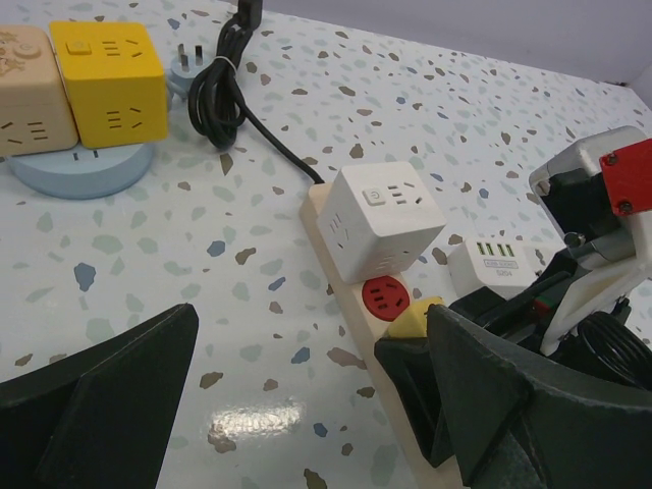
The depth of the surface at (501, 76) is 610 mm.
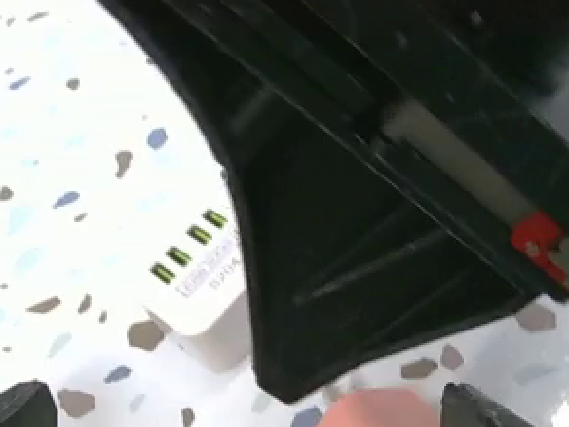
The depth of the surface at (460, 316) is 159 mm.
